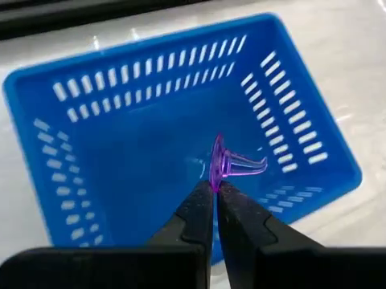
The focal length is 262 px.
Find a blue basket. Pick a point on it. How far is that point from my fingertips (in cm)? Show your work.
Where the fingertips would meet: at (215, 192), depth ≈ 11.0 cm
Blue basket: at (172, 137), depth ≈ 18.2 cm
Forward = object depth - fingertip depth = 18.2 - 11.0 = 7.2 cm
Right of the fingertips ≈ -2.3 cm
Down from the fingertips ≈ -2.6 cm
Distance = √(forward² + right² + down²) = √(7.2² + (-2.3)² + (-2.6)²) = 8.0 cm
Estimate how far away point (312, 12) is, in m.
0.24
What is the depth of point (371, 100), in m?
0.23
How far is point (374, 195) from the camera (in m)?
0.21
